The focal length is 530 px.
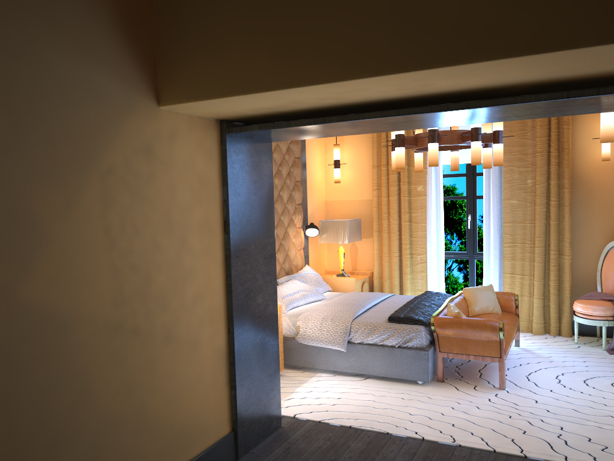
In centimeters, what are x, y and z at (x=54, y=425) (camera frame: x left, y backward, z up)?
(108, -226, -84)

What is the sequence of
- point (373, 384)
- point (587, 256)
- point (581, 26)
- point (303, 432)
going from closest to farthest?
1. point (581, 26)
2. point (303, 432)
3. point (373, 384)
4. point (587, 256)

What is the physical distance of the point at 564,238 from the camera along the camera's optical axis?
6208mm

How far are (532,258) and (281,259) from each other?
9.92 ft

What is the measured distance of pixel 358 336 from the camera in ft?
16.3

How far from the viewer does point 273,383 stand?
386 cm

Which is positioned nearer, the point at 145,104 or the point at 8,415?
the point at 8,415

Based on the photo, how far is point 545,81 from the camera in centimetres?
251

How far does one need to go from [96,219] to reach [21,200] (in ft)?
1.25

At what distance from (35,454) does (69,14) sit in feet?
6.18

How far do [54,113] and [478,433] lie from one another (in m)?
3.32

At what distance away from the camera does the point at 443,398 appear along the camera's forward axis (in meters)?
4.40

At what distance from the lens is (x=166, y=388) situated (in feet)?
9.50

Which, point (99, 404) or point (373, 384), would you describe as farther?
point (373, 384)

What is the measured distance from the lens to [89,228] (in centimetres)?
244

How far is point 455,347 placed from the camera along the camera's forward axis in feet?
15.5

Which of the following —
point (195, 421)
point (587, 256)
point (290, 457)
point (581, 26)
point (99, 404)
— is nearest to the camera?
point (581, 26)

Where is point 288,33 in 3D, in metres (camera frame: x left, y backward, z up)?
(0.08, -2.50, 0.92)

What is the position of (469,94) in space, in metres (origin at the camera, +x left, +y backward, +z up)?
(-0.84, -2.76, 0.70)

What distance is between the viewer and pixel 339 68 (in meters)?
2.40

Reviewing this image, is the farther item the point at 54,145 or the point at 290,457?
the point at 290,457

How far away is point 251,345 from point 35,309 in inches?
64.9

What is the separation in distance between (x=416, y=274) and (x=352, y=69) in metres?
5.01
